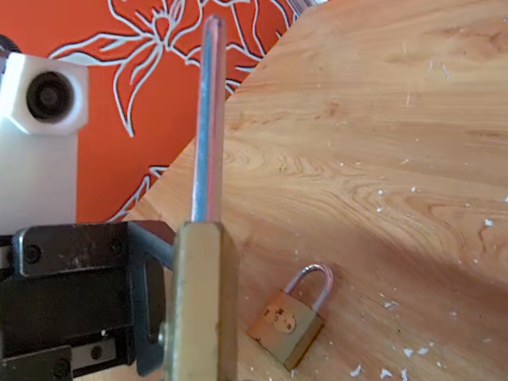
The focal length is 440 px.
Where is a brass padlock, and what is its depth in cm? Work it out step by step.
Location: (286, 327)
Opposite edges: (269, 351), (330, 269)
Span in the image = sqrt((330 - 269)**2 + (351 - 269)**2) = 102 px
Real span ~ 7.4 cm
Distance = focal length * real span / span in the image = 440 * 7.4 / 102 = 31.9 cm
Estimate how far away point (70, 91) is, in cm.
20.4
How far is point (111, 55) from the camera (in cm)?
72.9
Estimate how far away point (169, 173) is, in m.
0.71
